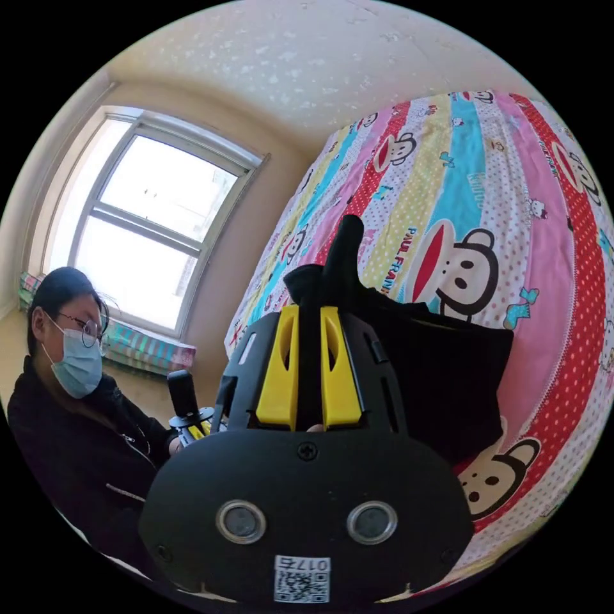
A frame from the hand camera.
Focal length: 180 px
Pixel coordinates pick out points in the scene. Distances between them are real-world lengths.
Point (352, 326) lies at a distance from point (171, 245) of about 1609 mm.
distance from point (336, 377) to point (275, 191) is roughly 1509 mm
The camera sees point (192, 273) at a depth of 1251 mm.
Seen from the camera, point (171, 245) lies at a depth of 1133 mm.
